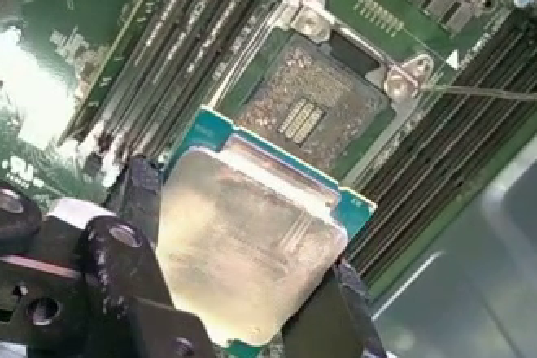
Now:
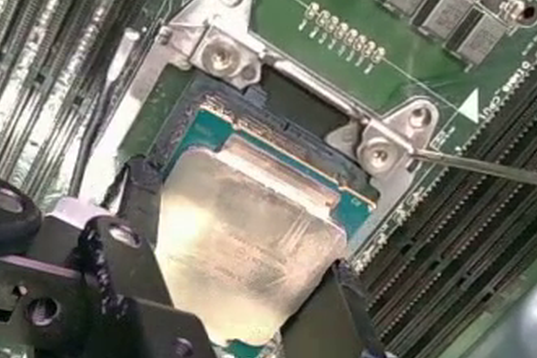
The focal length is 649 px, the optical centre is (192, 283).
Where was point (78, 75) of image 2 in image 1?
[223, 31]
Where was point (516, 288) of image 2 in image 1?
[478, 179]
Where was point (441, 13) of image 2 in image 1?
[437, 2]
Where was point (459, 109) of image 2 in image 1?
[446, 61]
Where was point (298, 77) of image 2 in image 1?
[352, 37]
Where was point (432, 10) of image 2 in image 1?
[431, 0]
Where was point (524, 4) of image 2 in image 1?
out of view
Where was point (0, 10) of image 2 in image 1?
out of view
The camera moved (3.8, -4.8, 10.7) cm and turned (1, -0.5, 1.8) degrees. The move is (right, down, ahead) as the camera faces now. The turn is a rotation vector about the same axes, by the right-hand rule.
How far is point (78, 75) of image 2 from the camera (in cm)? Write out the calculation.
Match in image 1: (223, 31)
Lens distortion: small
Without the rotation = (223, 31) rotated by (-1, 0.5, -1.8) degrees = (221, 43)
Shift in x = 221 − 78 = 143 px
Pixels from centre = 221 − 192 = 29 px
Depth = (focal length × move right − pixels from centre × move ahead) / shift = (649 × 3.8 − 29 × 10.7) / 143 = (2466.2 − 310.3) / 143 = 2155.9 / 143 = 15.1 cm
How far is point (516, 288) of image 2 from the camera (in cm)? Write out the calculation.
Match in image 1: (478, 179)
Lens distortion: small
Without the rotation = (478, 179) rotated by (-1, 0.5, -1.8) degrees = (481, 181)
Shift in y = 181 − 288 = -107 px
Pixels from centre = 181 − 283 = -102 px
Depth = (focal length × move down − pixels from centre × move ahead) / shift = (649 × (-4.8) − (-102) × 10.7) / (-107) = (-3115.2 − (-1091.4)) / (-107) = -2023.8 / (-107) = 18.9 cm
